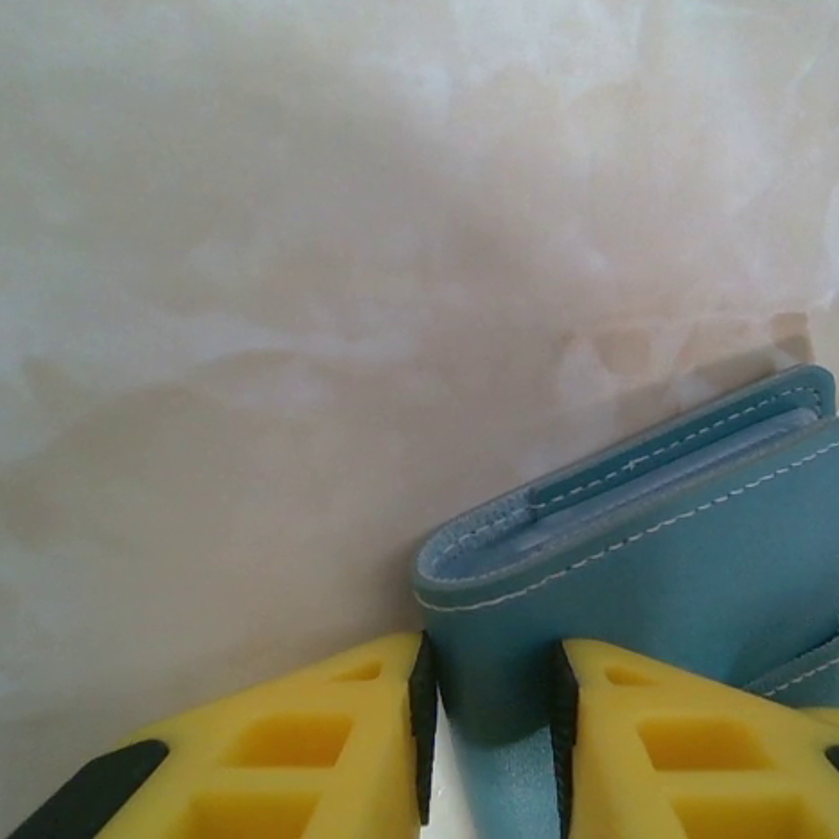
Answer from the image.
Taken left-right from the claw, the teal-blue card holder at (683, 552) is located 1 inch to the right.
